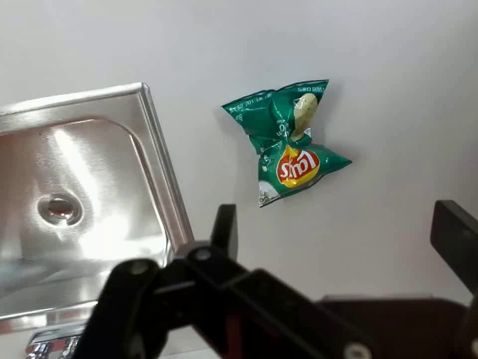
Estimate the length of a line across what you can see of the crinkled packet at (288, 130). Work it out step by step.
Physical span ≈ 12.0 cm
Edges: (273, 90), (309, 186)
Apparent span = √((309 − 273)² + (186 − 90)²) = 103 px
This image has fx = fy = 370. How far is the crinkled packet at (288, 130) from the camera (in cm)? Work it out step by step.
Distance = focal length × physical span ÷ apparent span = 370 × 12.0 ÷ 103 = 43.1 cm
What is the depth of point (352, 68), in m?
0.444
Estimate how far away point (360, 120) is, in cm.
47.8
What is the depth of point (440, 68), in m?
0.452
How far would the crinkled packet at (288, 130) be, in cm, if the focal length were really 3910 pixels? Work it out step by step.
Distance = focal length × physical span ÷ apparent span = 3910 × 12.0 ÷ 103 = 455.5 cm
